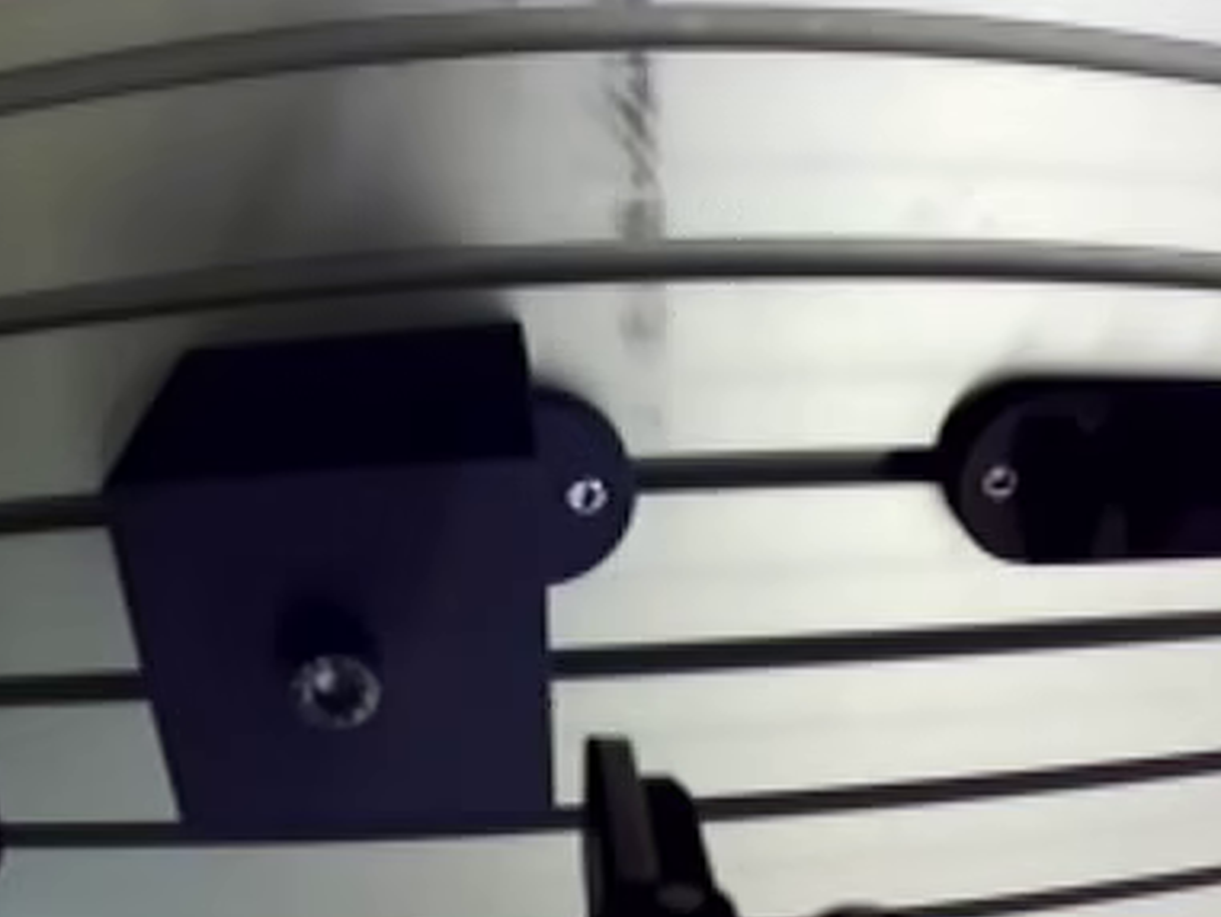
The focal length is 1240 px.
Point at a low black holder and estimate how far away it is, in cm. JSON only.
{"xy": [360, 495], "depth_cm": 20.1}
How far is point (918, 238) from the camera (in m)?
0.245
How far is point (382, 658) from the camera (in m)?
0.216
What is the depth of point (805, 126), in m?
0.233
